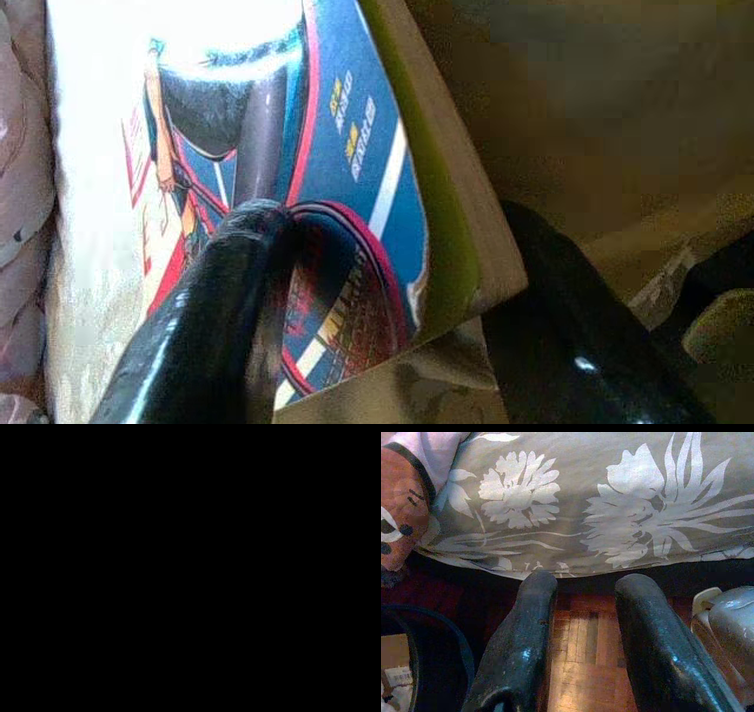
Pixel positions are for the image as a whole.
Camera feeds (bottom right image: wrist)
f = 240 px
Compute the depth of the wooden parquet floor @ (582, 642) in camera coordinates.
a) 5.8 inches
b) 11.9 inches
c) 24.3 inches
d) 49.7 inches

c

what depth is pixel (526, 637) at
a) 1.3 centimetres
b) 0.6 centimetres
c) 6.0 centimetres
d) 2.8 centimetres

c

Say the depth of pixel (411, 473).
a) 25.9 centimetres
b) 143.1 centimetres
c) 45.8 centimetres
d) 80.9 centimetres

a

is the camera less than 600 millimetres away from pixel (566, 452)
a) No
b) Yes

b

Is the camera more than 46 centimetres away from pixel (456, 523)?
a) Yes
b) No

b

